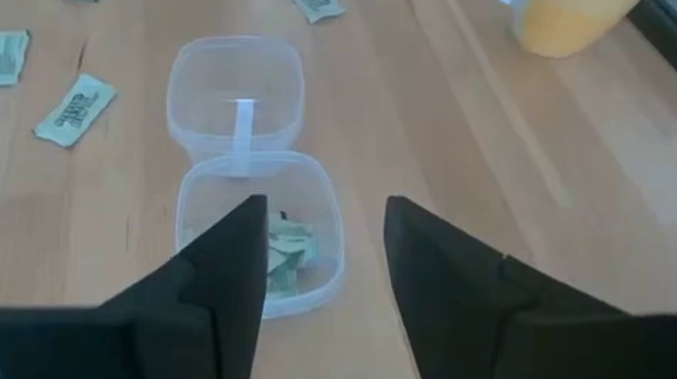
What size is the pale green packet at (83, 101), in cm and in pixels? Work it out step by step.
True size ~ 6.2 cm
Edge pixels: (51, 140), (101, 81)
Apparent size = sqrt((101 - 51)**2 + (140 - 81)**2) = 77 px
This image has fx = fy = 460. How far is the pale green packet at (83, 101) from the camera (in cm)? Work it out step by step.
Depth = focal length * true size / apparent size = 460 * 6.2 / 77 = 37.0 cm
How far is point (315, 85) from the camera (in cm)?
36.8
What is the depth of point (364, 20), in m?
0.414
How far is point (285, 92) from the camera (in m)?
0.361
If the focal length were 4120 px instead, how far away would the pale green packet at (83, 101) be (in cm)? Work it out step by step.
Depth = focal length * true size / apparent size = 4120 * 6.2 / 77 = 331.7 cm
